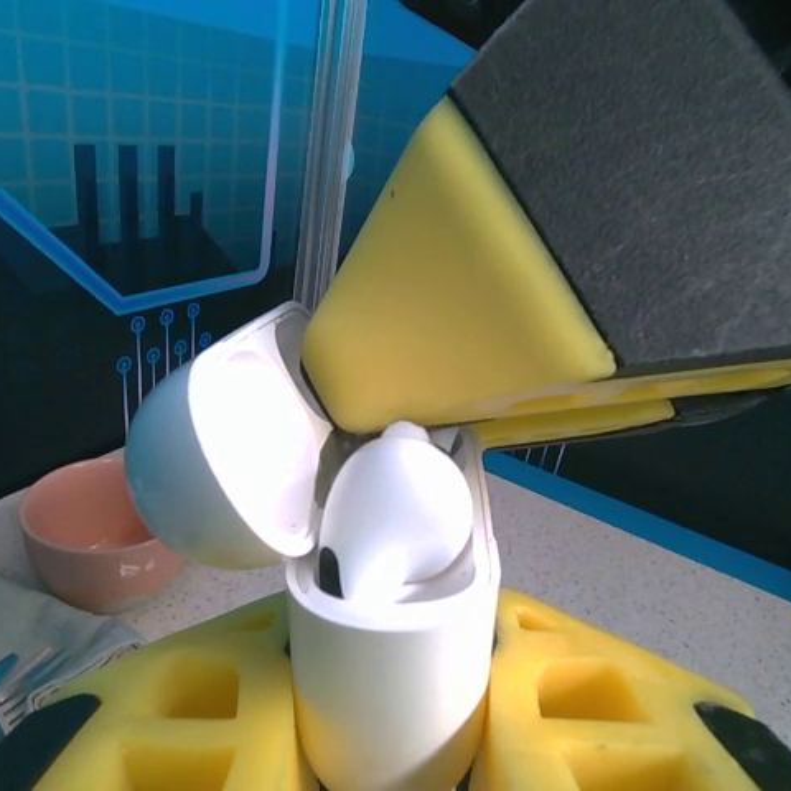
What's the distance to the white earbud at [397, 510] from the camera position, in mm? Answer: 67
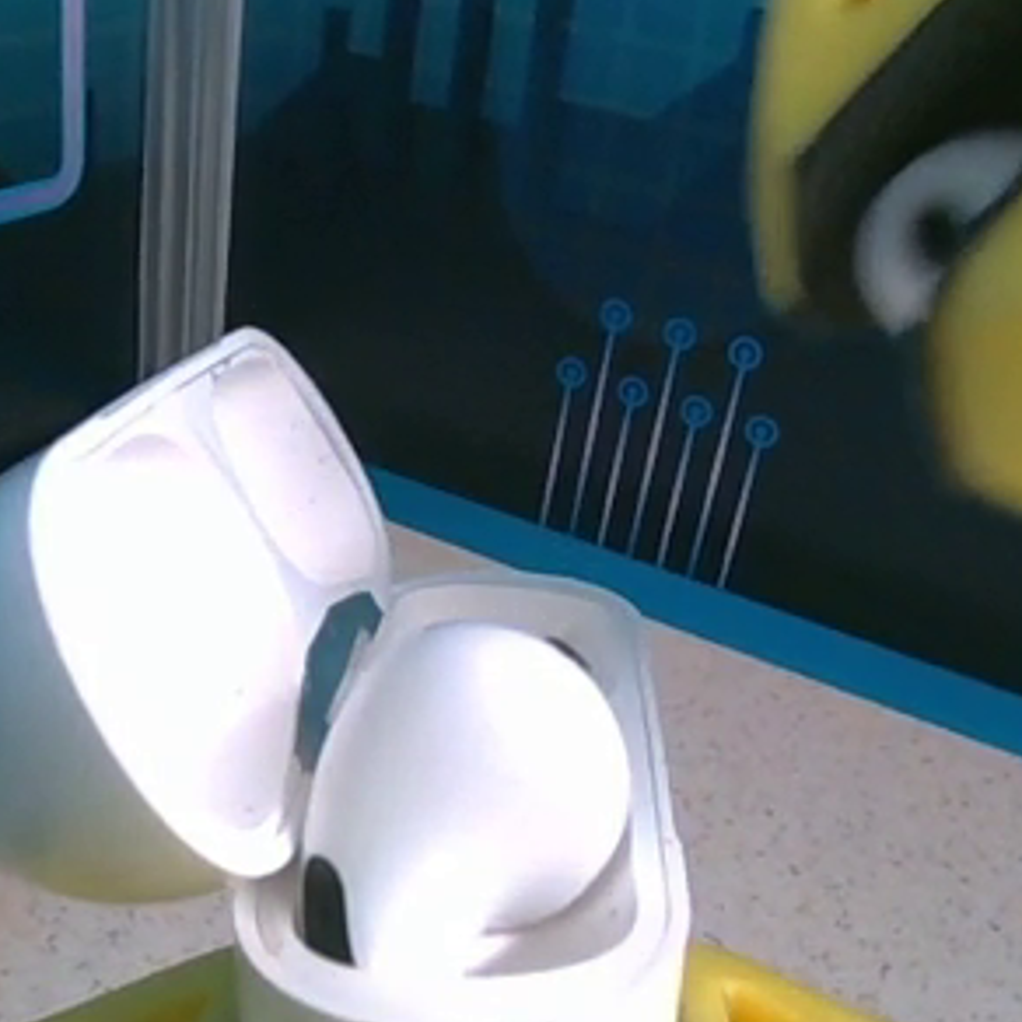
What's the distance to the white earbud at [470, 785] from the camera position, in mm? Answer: 67
